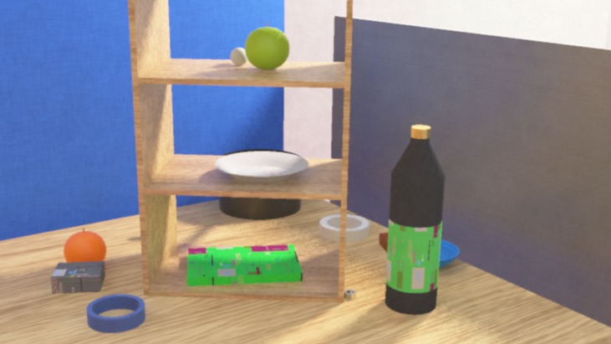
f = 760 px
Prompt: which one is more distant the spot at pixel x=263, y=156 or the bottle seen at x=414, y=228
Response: Given the spot at pixel x=263, y=156 and the bottle seen at x=414, y=228, the farther one from the lens is the spot at pixel x=263, y=156.

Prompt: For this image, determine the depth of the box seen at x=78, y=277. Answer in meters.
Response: In camera coordinates, the box seen at x=78, y=277 has a depth of 1.33 m.

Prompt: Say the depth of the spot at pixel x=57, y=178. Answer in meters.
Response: The camera sees the spot at pixel x=57, y=178 at a depth of 1.67 m.

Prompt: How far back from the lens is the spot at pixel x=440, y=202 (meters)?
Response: The scene depth at the spot at pixel x=440, y=202 is 1.23 m.

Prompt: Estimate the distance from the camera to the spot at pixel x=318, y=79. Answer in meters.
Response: Relative to the camera, the spot at pixel x=318, y=79 sits at a depth of 1.23 m.

